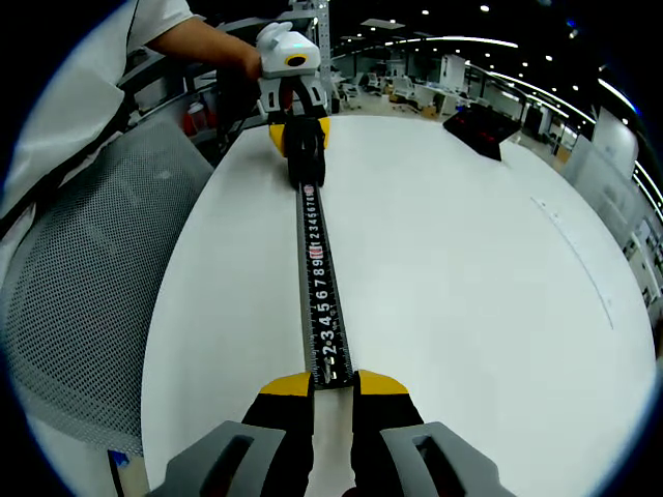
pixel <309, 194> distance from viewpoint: 0.236 m
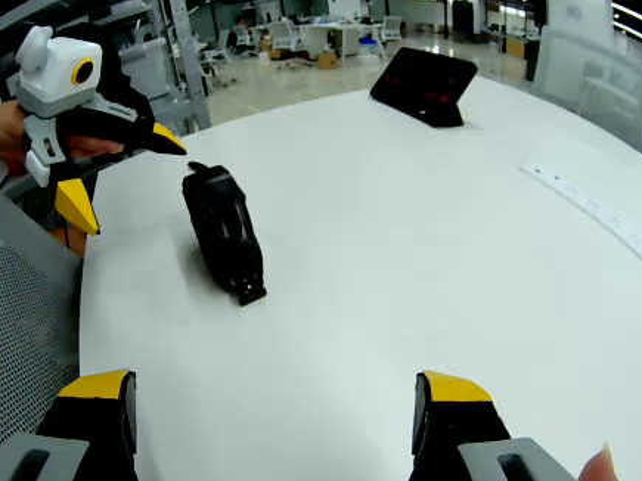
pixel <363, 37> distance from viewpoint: 4.239 m
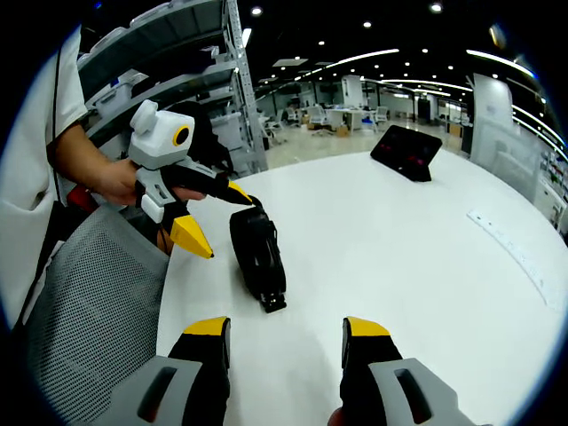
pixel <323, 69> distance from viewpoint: 4.387 m
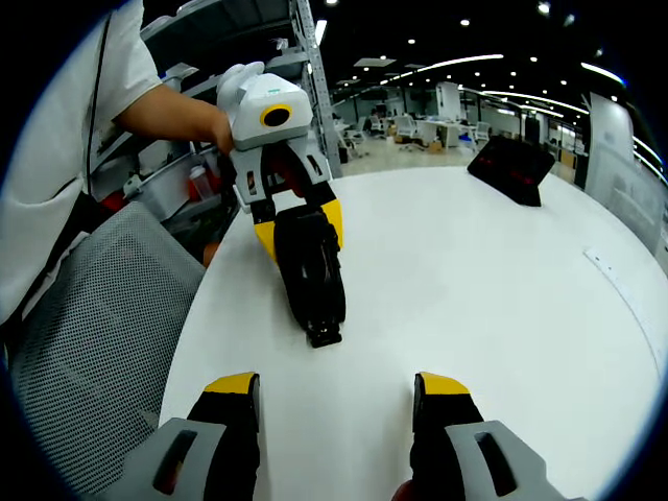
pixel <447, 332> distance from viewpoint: 0.159 m
